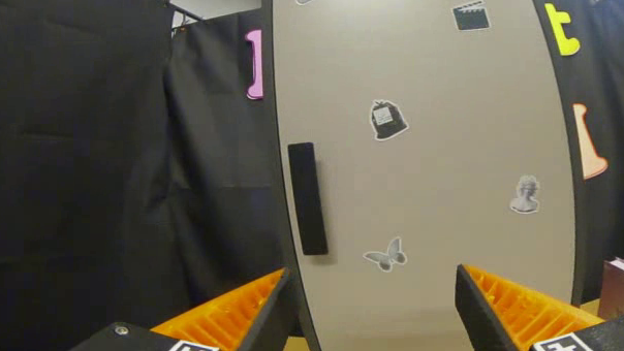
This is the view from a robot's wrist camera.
Quick one: the spot at (362, 296) or the spot at (213, 40), which is farther out from the camera?
The spot at (213, 40) is deeper.
Quick one: the cabinet door located at (424, 157) or the spot at (566, 348), which is farther out from the camera?
The cabinet door located at (424, 157) is deeper.
Quick one: the spot at (433, 196) or the spot at (187, 289), which is farther out from the camera?
The spot at (187, 289) is deeper.
Quick one: the spot at (619, 304) or the spot at (253, 98), which is farther out from the camera?
The spot at (253, 98) is deeper.
If you measured straight from the cabinet door located at (424, 157) to the spot at (619, 304) with a ruler, what would you get, in metres? A rough figure will do.
Estimated: 0.54 m.
Determine the distance from the spot at (187, 289) to the spot at (433, 196). (Unit: metres) A rough figure will do.
My estimate is 0.96 m.
